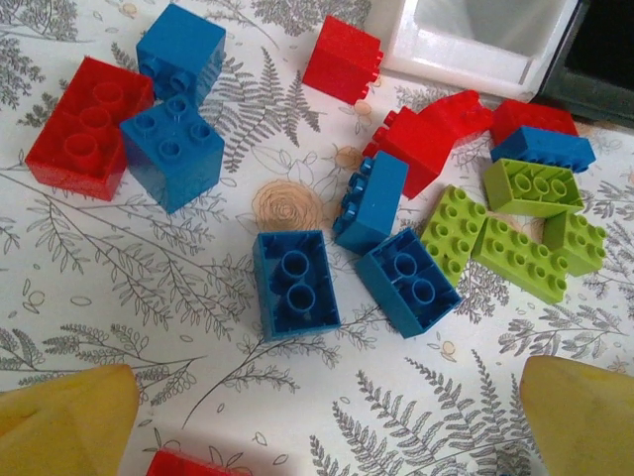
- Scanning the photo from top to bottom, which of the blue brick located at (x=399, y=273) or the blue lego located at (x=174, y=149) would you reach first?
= the blue lego
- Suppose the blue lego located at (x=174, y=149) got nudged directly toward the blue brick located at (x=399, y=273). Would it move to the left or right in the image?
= right
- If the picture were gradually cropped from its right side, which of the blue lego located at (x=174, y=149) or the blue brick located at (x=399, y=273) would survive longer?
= the blue lego
